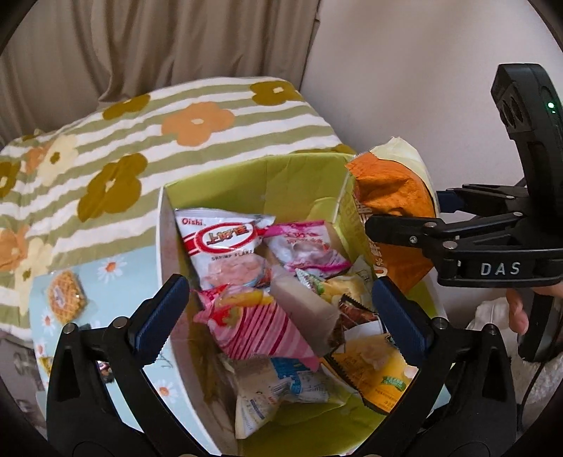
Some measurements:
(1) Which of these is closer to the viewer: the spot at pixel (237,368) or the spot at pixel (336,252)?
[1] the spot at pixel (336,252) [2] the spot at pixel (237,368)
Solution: [2] the spot at pixel (237,368)
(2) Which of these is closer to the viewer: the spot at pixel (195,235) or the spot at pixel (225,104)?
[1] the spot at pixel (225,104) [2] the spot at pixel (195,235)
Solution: [2] the spot at pixel (195,235)
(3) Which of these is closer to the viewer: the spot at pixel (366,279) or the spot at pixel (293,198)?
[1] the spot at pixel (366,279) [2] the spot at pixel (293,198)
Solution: [1] the spot at pixel (366,279)
